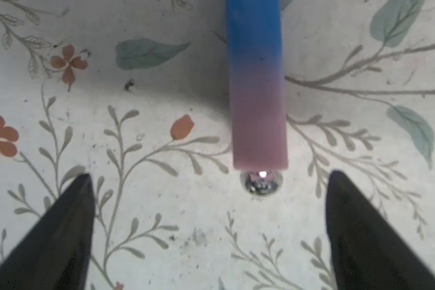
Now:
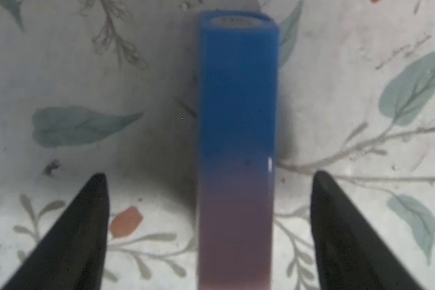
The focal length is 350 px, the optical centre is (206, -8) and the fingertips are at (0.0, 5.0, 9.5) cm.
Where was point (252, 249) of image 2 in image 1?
[270, 132]
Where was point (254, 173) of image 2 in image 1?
[267, 67]
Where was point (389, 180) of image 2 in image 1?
[386, 93]
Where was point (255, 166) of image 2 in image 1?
[268, 61]
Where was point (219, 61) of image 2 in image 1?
out of view
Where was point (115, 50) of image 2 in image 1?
out of view
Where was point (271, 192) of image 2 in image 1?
[280, 79]
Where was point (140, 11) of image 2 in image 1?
out of view
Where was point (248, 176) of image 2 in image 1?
[263, 70]
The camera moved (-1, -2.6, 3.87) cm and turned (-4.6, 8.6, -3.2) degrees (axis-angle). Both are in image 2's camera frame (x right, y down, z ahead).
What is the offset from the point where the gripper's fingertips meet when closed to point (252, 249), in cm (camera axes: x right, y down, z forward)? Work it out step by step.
In image 1: (270, 132)
Lens distortion: small
Without the rotation = (270, 132) rotated by (4.6, -8.6, 3.2) degrees = (209, 100)
Parallax in y = 100 - 249 = -149 px
Pixels from centre = 100 - (-8) = 108 px
Depth = (focal length × move down - pixels from centre × move ahead) / parallax = (350 × (-2.6) - 108 × 3.87) / (-149) = (-910 - 417.96) / (-149) = -1327.96 / (-149) = 8.9 cm
Right of the camera ≈ 1.2 cm
Down from the camera ≈ 6.2 cm
Offset = (right, down, depth) - fingertips = (1.2, 6.2, 8.9) - (0.0, 5.0, 9.5) = (1.2, 1.2, -0.6) cm
Between the fingers? yes
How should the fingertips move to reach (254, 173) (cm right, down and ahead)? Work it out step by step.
In image 1: (267, 67)
Lens distortion: small
Without the rotation = (267, 67) rotated by (4.6, -8.6, 3.2) degrees = (210, 39)
Parallax in y = 39 - 173 = -134 px
Pixels from centre = 39 - (-8) = 47 px
Depth = (focal length × move down - pixels from centre × move ahead) / parallax = (350 × (-2.6) - 47 × 3.87) / (-134) = (-910 - 181.89) / (-134) = -1091.89 / (-134) = 8.1 cm
Right of the camera ≈ 1.1 cm
Down from the camera ≈ 3.9 cm
Offset = (right, down, depth) - fingertips = (1.1, 3.9, 8.1) - (0.0, 5.0, 9.5) = (1.1, -1.1, -1.4) cm
Between the fingers? maybe
